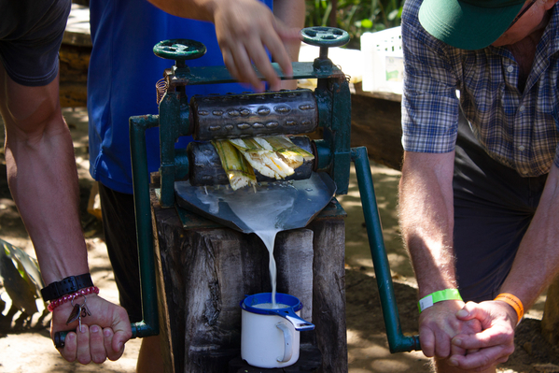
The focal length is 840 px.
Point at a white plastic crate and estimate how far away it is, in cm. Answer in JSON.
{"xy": [383, 61], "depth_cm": 234.0}
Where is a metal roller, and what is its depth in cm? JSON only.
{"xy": [254, 114], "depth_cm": 132.1}
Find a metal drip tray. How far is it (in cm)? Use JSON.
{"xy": [258, 204], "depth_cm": 136.7}
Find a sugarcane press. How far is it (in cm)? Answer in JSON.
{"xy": [250, 125], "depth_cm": 132.6}
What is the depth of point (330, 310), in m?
1.41
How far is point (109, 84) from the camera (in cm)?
164.5
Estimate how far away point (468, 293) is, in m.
2.05
